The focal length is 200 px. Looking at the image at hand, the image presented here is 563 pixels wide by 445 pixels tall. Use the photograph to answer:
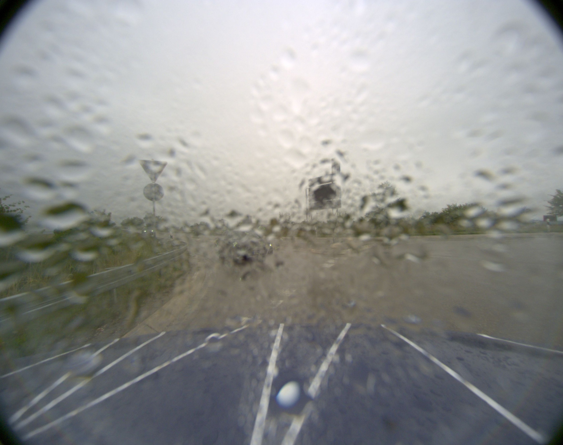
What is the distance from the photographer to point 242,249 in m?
8.15

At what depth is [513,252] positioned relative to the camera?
319 inches

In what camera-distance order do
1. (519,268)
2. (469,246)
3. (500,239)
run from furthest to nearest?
(500,239), (469,246), (519,268)

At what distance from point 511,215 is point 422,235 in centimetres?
1660

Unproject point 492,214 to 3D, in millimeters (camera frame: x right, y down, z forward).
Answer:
(26728, -1312, 25156)

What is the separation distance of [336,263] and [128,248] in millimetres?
16186

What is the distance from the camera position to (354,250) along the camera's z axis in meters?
10.1

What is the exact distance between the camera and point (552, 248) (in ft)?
27.9

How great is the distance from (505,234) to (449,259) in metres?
13.8

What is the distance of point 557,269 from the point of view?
554 centimetres

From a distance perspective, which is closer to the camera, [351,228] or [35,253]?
[35,253]

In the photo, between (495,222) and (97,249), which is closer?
(97,249)

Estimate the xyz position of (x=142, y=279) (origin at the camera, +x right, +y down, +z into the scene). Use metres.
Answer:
(-2.80, 1.09, 3.96)

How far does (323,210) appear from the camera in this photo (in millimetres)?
12641

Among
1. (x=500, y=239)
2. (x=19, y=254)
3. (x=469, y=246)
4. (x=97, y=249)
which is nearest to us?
(x=19, y=254)

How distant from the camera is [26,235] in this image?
6.63 m

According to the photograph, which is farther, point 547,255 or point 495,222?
point 495,222

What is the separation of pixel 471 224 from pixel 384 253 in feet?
76.3

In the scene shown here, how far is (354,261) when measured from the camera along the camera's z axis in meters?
8.17

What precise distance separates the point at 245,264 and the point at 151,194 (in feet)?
14.5

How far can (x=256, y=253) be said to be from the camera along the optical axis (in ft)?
27.0

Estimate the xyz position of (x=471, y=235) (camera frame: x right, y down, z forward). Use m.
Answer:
(15.14, 0.87, 15.85)

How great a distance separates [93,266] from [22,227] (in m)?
3.60
